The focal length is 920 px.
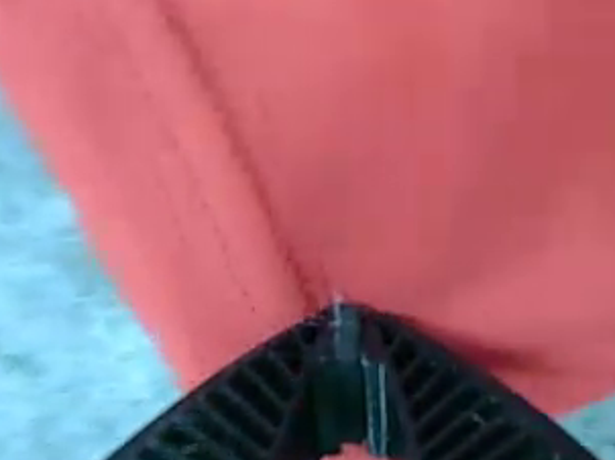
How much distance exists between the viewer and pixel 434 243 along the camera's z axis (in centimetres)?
12.0

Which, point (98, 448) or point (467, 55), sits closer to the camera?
point (467, 55)

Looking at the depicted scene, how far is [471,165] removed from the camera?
0.114 metres

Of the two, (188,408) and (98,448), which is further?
(98,448)

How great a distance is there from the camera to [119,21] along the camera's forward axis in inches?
4.42

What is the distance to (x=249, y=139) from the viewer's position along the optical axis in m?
0.117

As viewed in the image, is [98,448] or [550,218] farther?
[98,448]

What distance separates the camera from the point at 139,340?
132 millimetres

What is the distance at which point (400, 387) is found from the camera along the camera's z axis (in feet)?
0.359

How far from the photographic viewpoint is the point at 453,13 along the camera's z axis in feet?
0.349

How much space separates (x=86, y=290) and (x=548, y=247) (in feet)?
0.204

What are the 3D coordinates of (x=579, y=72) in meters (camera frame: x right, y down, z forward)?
(0.032, -0.019, 0.107)

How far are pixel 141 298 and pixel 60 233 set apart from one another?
14 millimetres

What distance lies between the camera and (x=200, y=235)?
12.3 centimetres

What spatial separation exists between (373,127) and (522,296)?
0.101ft

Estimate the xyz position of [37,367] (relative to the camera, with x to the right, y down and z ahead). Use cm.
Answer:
(-3.8, 1.9, 13.6)

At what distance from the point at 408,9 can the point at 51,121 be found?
47mm

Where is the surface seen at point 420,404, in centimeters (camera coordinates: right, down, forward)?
(1.3, 2.0, 10.7)

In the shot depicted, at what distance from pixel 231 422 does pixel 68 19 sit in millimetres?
51

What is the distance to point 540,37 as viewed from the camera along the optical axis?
0.349 feet
